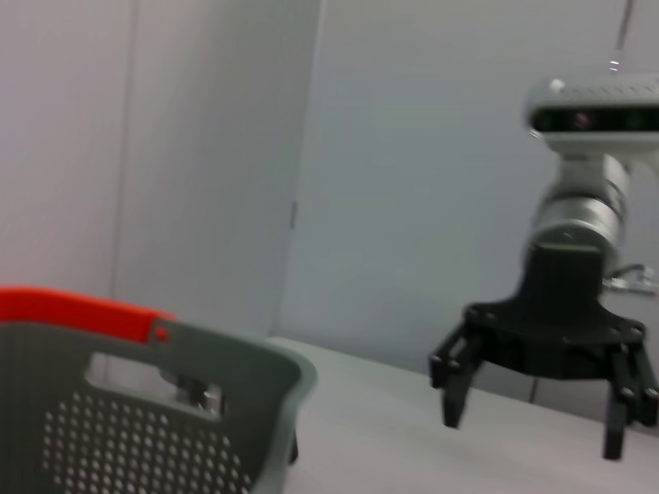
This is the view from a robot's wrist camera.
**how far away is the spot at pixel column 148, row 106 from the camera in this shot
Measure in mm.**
The depth is 579 mm.

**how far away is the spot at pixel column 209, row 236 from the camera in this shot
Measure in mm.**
The depth is 729 mm.

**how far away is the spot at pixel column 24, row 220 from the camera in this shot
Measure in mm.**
The depth is 472 mm.

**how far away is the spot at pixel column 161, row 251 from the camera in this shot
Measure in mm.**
The depth is 645 mm.

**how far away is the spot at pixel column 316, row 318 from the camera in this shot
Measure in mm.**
The depth is 953 mm.

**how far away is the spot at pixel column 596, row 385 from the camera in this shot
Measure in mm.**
The depth is 864 mm.

